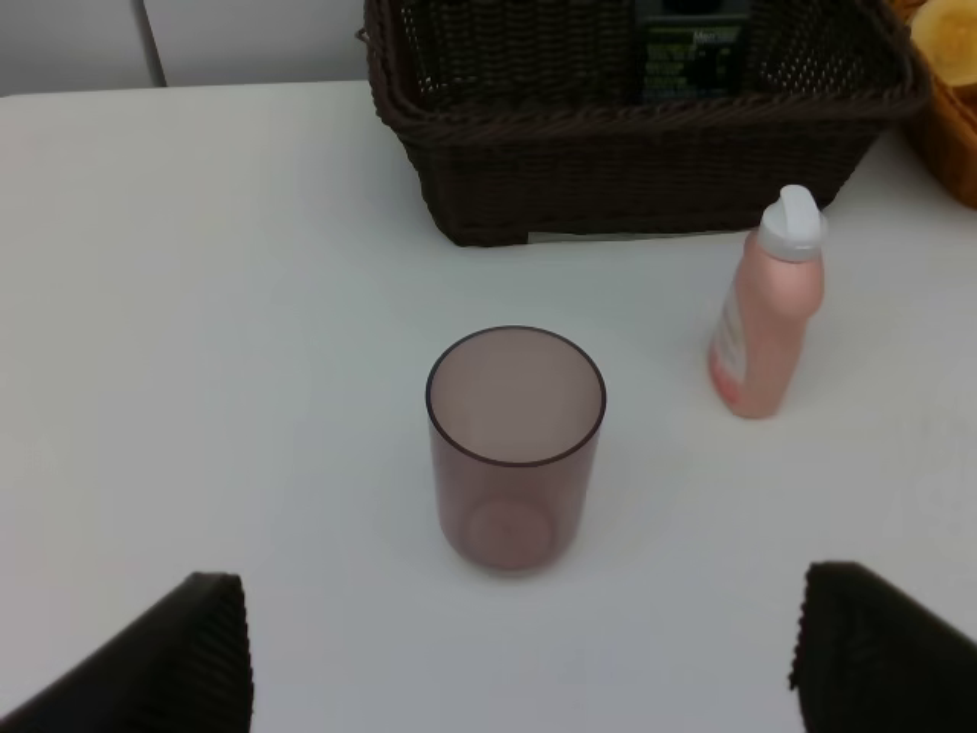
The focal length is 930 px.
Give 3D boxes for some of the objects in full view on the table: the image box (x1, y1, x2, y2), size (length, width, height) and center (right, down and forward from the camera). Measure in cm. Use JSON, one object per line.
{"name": "translucent brown cup", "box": [426, 327, 606, 571], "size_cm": [6.9, 6.7, 9.9], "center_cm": [0.9, 4.2, 39.2]}
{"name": "pink plastic bottle", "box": [708, 186, 826, 418], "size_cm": [4.1, 2.7, 11.5], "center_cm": [13.1, -2.2, 43.9]}

